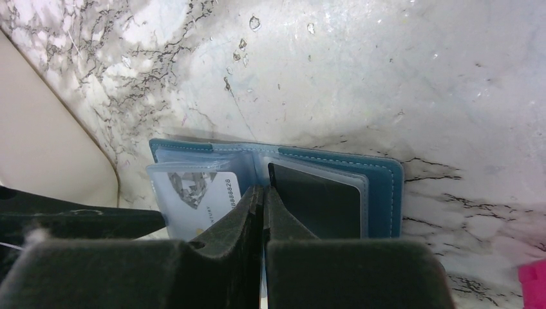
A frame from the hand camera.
If you extend the line from the white card near (194, 194) through the dark card near (315, 199) beyond the dark card near (315, 199), does it keep heading right or left horizontally?
Right.
To have a horizontal scan of the image reach the white card near (194, 194) only after the dark card near (315, 199), should it begin at the left or right edge?
Right.
